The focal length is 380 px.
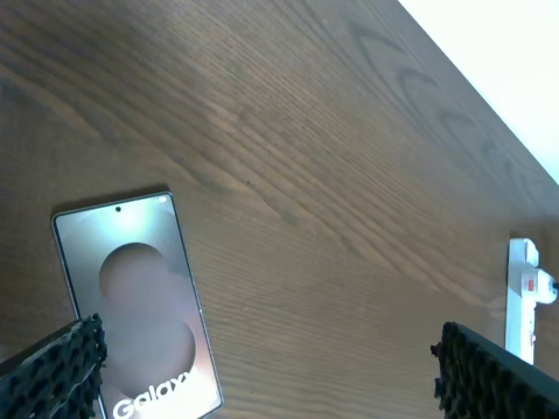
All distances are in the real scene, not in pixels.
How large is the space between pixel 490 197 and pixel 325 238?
397 millimetres

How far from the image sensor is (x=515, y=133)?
72.2cm

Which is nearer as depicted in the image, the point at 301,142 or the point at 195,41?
the point at 195,41

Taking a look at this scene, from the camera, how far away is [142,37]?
0.911 feet

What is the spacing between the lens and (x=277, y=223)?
0.339 m

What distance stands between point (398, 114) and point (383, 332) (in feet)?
0.863

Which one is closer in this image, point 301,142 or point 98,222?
point 98,222

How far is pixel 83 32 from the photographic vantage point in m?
0.252

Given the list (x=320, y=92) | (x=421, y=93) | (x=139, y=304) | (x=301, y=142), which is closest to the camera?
(x=139, y=304)

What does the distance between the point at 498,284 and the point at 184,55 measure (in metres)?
0.589

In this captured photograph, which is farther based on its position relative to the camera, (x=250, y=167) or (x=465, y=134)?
(x=465, y=134)

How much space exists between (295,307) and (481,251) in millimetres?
384

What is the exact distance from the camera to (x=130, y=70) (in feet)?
0.882

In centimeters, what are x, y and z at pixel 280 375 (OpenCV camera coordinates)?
(0.1, 14.3, 32.6)

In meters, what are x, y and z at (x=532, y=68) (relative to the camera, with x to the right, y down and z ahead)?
(0.382, -0.213, 0.566)

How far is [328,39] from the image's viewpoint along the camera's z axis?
1.338ft

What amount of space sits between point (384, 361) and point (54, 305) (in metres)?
0.331

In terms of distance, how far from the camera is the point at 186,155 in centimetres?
29.0

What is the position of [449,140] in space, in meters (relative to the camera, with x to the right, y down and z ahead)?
(0.251, -0.101, 0.556)

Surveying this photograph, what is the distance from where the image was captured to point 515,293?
0.619 m

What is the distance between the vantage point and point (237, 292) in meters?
0.306

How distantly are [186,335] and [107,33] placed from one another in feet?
0.715

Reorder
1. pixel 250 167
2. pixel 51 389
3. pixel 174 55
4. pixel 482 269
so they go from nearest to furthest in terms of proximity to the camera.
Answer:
pixel 51 389
pixel 174 55
pixel 250 167
pixel 482 269
